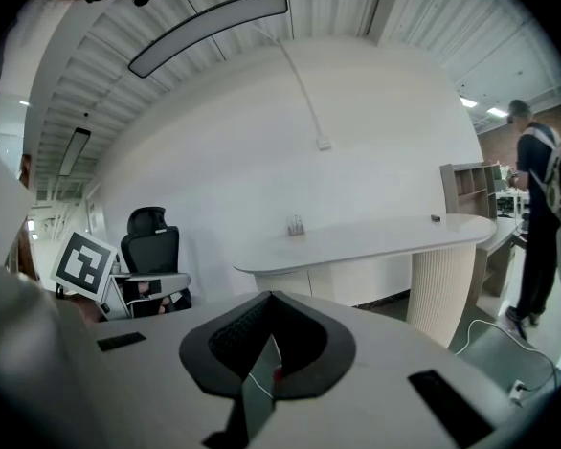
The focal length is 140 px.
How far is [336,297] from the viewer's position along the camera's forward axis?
0.969 metres

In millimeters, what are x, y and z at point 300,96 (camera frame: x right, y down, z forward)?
(151, -933, 831)

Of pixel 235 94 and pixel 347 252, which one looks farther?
pixel 235 94

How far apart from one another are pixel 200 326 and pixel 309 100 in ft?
4.092

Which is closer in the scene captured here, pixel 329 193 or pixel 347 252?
pixel 347 252

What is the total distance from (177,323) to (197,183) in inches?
45.95

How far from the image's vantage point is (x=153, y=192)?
105.7 cm

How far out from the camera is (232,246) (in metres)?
1.030

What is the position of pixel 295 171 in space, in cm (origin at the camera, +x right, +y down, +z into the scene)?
(9.9, -34.7, 91.4)

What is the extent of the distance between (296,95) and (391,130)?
74.4 cm

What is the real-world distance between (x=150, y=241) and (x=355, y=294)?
4.649 ft

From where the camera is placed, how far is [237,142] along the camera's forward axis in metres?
0.926

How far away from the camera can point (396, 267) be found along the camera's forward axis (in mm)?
900

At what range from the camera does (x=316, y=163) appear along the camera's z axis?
890 mm

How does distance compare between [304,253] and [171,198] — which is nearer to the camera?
[304,253]

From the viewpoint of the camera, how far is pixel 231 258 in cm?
104.3

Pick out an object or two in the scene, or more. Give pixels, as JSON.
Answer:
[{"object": "desk", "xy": [372, 235]}]

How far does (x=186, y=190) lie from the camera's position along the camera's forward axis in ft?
3.340
